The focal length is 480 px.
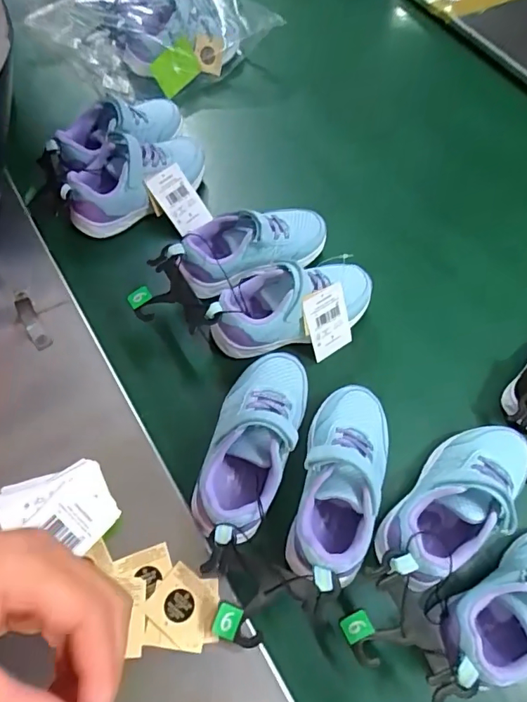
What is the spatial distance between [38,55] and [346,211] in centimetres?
52.6

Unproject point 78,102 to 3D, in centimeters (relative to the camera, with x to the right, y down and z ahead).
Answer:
(-28.4, -38.1, 73.6)

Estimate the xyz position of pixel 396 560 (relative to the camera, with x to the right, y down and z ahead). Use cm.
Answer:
(10.3, 16.3, 37.2)

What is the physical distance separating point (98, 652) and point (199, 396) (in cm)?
34.3

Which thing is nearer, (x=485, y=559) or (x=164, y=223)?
(x=485, y=559)

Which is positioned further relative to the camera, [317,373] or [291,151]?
[291,151]

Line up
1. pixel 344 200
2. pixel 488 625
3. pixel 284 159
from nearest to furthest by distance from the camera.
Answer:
1. pixel 488 625
2. pixel 284 159
3. pixel 344 200

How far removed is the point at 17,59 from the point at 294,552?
785mm

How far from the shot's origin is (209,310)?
0.459 metres

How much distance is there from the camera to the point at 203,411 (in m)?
0.515

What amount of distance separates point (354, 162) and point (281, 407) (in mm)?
528

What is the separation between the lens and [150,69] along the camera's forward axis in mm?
680

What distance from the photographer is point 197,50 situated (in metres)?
0.684

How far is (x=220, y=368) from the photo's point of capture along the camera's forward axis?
20.08 inches

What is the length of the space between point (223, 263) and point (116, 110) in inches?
9.37

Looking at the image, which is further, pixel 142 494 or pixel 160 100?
pixel 142 494

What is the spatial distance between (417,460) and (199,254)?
0.303 metres

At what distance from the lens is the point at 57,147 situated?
54.9 centimetres

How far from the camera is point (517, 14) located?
88.6cm

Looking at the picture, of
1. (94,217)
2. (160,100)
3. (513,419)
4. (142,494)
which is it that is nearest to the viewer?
(513,419)

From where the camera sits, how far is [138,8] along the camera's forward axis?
64.3cm

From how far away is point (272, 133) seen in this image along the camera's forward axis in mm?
730

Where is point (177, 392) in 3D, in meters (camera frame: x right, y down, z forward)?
(-0.093, 0.044, 0.518)
